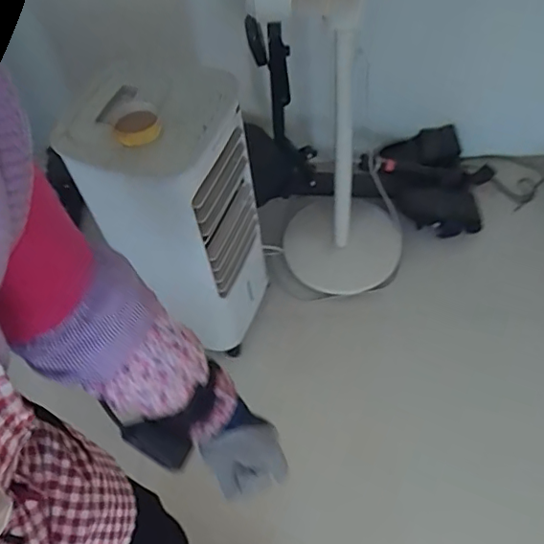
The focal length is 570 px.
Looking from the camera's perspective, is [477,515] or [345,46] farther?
[477,515]

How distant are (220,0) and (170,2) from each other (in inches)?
6.38

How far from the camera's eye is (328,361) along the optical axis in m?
1.703

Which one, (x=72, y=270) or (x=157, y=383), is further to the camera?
(x=157, y=383)

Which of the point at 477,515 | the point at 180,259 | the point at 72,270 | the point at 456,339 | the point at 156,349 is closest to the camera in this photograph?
the point at 72,270

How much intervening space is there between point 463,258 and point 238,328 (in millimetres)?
781

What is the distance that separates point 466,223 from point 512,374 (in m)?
0.455

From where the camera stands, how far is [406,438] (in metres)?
1.655

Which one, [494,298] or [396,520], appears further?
[494,298]

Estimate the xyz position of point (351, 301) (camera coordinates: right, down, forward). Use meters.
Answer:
(0.235, 0.086, 1.658)

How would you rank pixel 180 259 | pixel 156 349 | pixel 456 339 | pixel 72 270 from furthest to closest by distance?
pixel 456 339, pixel 180 259, pixel 156 349, pixel 72 270

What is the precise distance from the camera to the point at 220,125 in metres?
1.024

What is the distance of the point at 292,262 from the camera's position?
1.663 m

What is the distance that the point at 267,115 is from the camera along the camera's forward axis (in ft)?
5.499

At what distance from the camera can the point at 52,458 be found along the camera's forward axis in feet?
1.935

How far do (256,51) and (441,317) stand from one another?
37.69 inches

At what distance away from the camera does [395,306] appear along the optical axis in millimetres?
1709

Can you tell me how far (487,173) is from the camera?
1814 millimetres

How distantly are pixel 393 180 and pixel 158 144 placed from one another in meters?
0.818

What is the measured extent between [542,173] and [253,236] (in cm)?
98.0

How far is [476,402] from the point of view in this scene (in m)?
1.622

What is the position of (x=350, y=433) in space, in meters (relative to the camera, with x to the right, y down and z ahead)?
(0.230, 0.475, 1.665)

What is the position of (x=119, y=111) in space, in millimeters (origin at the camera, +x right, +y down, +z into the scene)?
(-271, -285, 1004)
